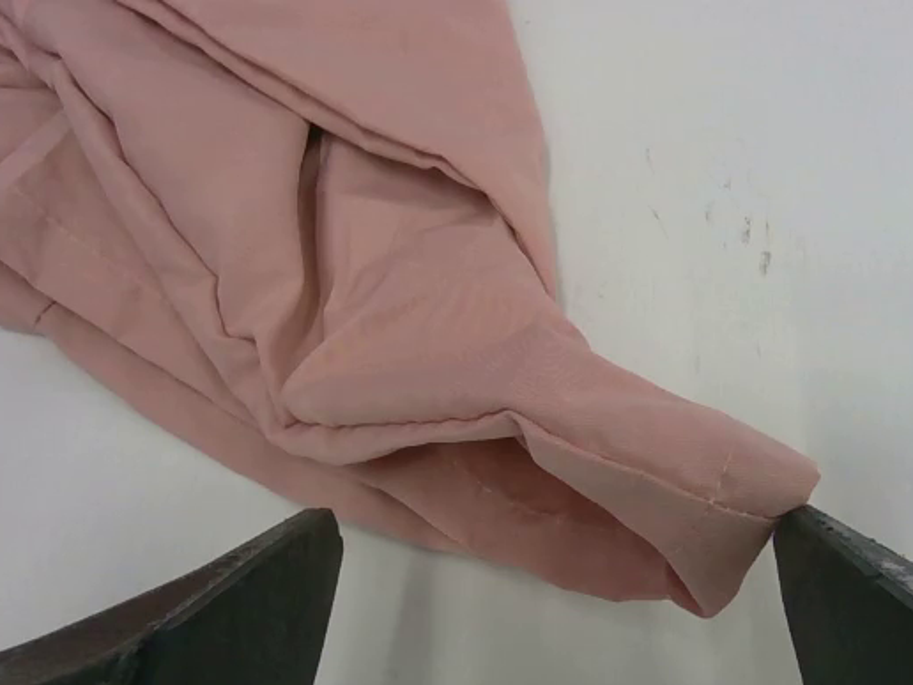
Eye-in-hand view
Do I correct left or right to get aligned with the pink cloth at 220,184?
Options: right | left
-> left
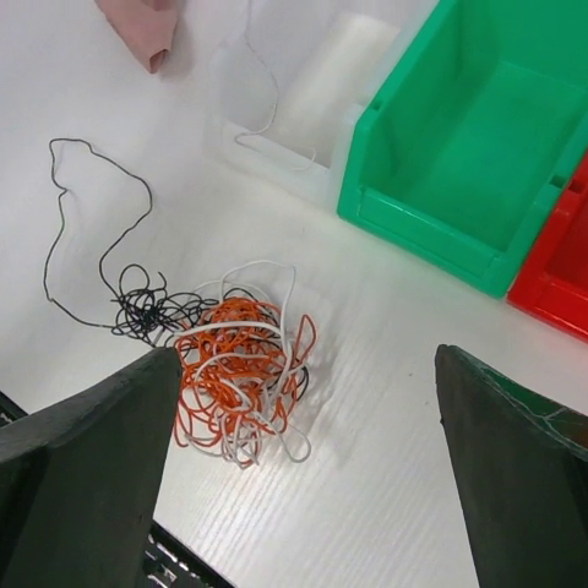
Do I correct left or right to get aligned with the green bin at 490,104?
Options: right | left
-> right
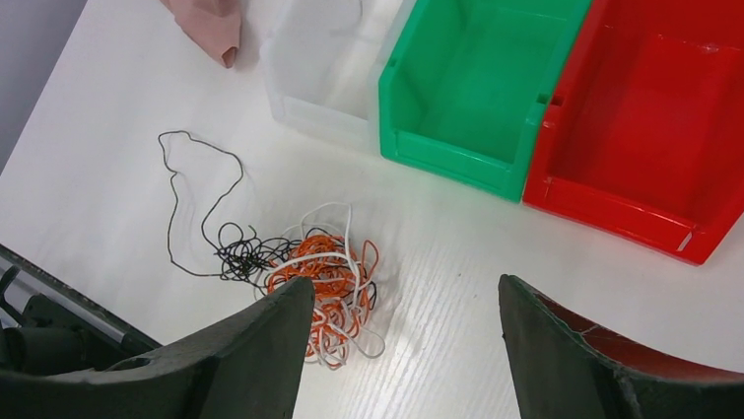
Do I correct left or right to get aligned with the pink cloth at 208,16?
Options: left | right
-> left
